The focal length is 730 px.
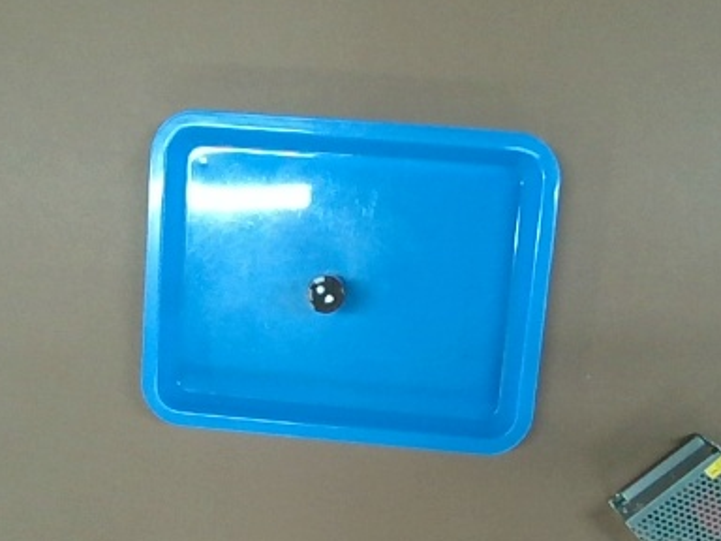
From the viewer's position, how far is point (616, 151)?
2.043 ft

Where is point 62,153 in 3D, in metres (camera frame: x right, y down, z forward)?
(-0.259, -0.101, 0.640)

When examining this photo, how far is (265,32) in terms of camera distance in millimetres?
630

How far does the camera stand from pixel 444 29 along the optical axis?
2.049ft

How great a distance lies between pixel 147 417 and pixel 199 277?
138 millimetres

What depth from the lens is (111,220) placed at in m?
0.640

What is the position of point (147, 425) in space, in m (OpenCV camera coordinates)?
(-0.194, 0.141, 0.645)

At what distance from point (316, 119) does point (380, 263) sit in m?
0.131

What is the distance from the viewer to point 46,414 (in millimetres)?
648

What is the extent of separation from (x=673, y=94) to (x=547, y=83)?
10.3cm

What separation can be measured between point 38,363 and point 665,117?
1.913ft

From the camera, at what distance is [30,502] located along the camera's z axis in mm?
652

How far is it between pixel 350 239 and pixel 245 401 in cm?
16.9

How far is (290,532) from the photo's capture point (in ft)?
2.111

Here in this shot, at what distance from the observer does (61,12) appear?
0.636 m

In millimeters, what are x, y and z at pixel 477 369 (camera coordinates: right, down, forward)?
(102, 86, 631)

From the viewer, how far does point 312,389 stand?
637 mm

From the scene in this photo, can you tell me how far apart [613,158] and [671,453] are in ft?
0.854
